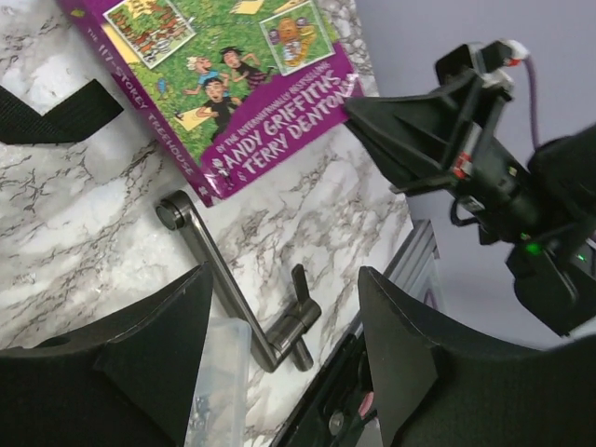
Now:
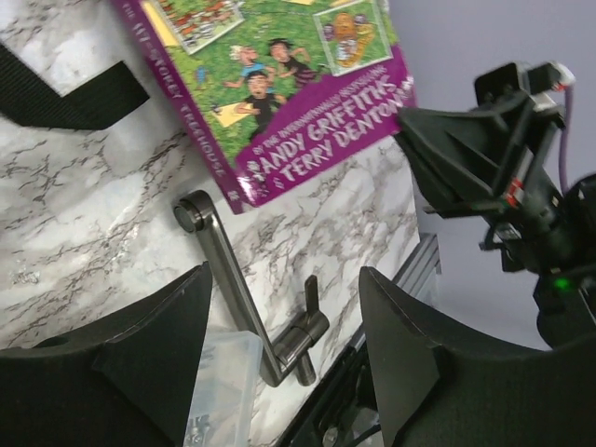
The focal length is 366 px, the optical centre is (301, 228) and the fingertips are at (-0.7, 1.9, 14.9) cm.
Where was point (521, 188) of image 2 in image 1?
[470, 161]
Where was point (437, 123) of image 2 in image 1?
[384, 109]
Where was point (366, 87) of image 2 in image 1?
[313, 82]
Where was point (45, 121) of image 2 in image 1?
[27, 138]
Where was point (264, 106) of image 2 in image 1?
[222, 109]
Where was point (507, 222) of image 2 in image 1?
[468, 194]
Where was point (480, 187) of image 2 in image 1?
[429, 164]
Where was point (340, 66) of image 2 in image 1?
[287, 66]
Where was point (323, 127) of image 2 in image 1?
[277, 122]
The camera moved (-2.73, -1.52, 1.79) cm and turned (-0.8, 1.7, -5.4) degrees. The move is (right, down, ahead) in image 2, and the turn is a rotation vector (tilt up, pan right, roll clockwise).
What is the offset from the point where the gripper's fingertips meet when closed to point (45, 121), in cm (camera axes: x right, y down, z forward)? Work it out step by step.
Match in image 1: (27, 138)
Lens distortion: small
Corrected for the turn = (27, 138) rotated by (0.8, -1.7, 5.4) degrees = (19, 104)
Disparity in x = 19 - 45 = -26 px
Pixels from centre = 19 - 301 = -282 px
Depth = (focal length * move right - pixels from centre * move ahead) / disparity = (366 * (-2.73) - (-282) * 1.79) / (-26) = (-999.18 - (-504.78)) / (-26) = -494.4 / (-26) = 19.0 cm
Right of the camera ≈ -13.5 cm
Down from the camera ≈ -5.6 cm
From the fingertips = (right, down, depth) - fingertips = (-13.5, -5.6, 19.0) - (-0.7, 1.9, 14.9) = (-12.8, -7.5, 4.1) cm
Between the fingers? no
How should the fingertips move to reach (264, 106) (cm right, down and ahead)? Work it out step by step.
Match in image 1: (222, 109)
Lens distortion: small
Corrected for the turn = (222, 109) rotated by (0.8, -1.7, 5.4) degrees = (222, 95)
Disparity in x = 222 - 264 = -42 px
Pixels from centre = 222 - 301 = -79 px
Depth = (focal length * move right - pixels from centre * move ahead) / disparity = (366 * (-2.73) - (-79) * 1.79) / (-42) = (-999.18 - (-141.41)) / (-42) = -857.77 / (-42) = 20.4 cm
Right of the camera = (x - centre x) * depth / focal length = (264 - 301) * 20.4 / 366 = -2.1 cm
Down from the camera = (y - centre y) * depth / focal length = (106 - 228) * 20.4 / 366 = -6.8 cm
From the fingertips = (right, down, depth) - fingertips = (-2.1, -6.8, 20.4) - (-0.7, 1.9, 14.9) = (-1.4, -8.7, 5.5) cm
Between the fingers? no
